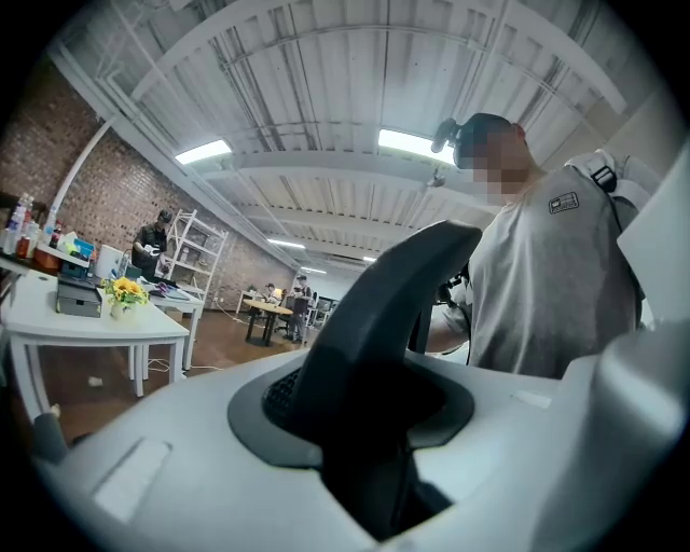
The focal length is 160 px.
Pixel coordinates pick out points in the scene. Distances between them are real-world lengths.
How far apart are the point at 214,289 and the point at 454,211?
5866 mm

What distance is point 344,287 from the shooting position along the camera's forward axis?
4.995 meters

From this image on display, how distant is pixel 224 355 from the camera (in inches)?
72.25

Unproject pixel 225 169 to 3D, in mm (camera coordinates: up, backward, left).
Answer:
(1628, -1997, 1963)

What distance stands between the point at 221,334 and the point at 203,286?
5.427 ft

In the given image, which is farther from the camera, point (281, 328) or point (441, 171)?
point (281, 328)

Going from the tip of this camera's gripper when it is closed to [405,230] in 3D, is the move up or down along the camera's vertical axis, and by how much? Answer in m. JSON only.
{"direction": "up", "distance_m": 0.933}

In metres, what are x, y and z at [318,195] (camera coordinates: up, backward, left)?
(1.475, -2.991, 0.576)

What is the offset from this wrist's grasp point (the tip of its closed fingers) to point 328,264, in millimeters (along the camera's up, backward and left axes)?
(251, -5044, 637)

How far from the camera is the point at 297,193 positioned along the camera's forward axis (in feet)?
9.935

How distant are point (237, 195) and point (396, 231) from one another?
12.909 ft

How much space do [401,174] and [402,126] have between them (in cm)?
55.0

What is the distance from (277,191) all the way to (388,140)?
2.731 meters

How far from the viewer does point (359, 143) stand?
5.680 feet

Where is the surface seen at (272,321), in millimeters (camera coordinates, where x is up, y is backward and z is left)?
(-988, -2897, 1463)

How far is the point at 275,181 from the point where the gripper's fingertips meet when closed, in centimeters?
348.0

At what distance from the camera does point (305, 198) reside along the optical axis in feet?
10.379

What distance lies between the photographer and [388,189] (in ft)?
7.948

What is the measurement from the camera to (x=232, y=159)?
2105 millimetres

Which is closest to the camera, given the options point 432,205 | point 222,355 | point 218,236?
point 222,355

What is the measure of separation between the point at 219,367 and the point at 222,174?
115.16 inches

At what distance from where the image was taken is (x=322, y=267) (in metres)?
5.171

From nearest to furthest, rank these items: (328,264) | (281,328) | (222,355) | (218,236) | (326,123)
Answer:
(326,123)
(222,355)
(218,236)
(281,328)
(328,264)

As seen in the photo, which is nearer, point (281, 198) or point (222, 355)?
point (222, 355)

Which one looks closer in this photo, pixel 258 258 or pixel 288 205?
pixel 288 205

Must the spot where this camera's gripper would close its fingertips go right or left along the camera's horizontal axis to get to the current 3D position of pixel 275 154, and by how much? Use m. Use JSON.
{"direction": "left", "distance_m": 1.083}

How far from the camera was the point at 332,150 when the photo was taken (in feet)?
6.256
